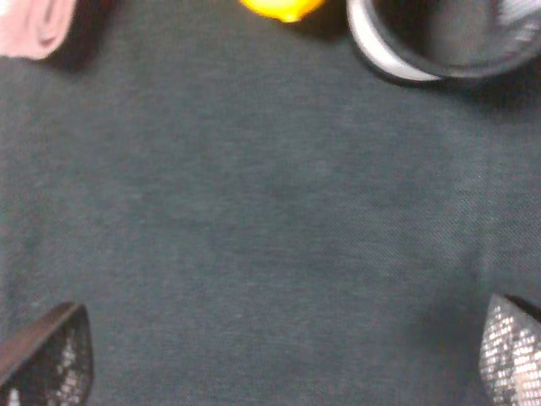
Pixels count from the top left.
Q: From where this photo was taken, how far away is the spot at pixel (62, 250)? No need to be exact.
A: I'd estimate 0.34 m.
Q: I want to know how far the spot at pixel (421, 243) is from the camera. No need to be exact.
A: 0.32 m, roughly.
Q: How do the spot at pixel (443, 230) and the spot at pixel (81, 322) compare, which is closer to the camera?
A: The spot at pixel (81, 322) sits closer.
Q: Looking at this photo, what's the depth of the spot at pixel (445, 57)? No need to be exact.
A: 0.30 m.
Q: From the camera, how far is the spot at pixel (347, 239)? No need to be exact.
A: Roughly 0.33 m from the viewpoint.
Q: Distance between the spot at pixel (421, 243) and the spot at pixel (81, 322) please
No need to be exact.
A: Estimated: 0.25 m.
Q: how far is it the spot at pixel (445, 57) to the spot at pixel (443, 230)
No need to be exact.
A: Roughly 0.10 m in a straight line.
